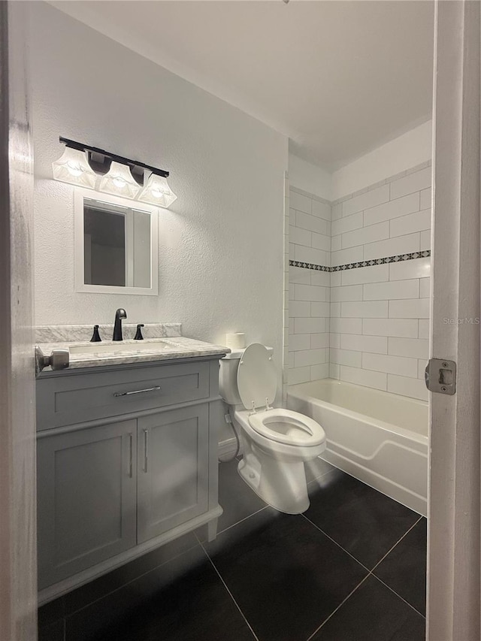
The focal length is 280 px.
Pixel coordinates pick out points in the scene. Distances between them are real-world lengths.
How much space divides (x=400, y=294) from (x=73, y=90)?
256cm

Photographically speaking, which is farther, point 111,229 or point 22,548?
point 111,229

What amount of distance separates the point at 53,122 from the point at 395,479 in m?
2.66

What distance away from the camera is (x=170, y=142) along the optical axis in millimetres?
1761

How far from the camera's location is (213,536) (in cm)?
130

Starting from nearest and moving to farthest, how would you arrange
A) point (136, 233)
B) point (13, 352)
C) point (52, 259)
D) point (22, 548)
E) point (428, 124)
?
point (13, 352), point (22, 548), point (52, 259), point (136, 233), point (428, 124)

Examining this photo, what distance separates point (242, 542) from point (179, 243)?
1.66m

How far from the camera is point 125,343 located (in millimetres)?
1500

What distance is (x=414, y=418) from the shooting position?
6.99ft

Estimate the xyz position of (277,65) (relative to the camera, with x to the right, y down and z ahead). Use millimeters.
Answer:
(224, -1531, 1674)

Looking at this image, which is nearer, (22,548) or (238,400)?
(22,548)

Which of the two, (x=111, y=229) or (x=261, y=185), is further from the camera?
(x=261, y=185)

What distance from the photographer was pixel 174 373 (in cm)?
119

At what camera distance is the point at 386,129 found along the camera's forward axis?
222 cm

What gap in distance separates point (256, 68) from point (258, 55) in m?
0.08

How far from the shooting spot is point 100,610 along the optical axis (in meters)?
1.00

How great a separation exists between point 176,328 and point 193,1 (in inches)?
65.3

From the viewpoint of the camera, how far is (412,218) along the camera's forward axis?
7.32 feet

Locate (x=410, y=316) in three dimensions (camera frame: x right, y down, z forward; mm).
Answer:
(1374, -30, 2248)

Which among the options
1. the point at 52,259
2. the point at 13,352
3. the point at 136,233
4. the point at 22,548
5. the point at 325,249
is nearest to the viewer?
the point at 13,352

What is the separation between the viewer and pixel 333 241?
285 cm

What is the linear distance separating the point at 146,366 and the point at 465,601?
1.03m

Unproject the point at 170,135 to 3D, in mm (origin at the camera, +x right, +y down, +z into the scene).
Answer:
(-444, -1169, 1761)
